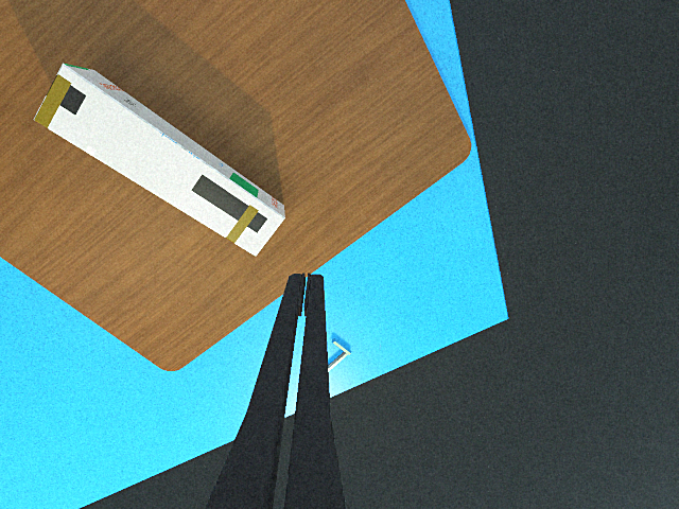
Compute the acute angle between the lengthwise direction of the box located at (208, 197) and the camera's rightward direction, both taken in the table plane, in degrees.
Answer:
40
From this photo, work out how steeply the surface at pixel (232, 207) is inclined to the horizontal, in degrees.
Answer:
0
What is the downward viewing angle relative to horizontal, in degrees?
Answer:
64
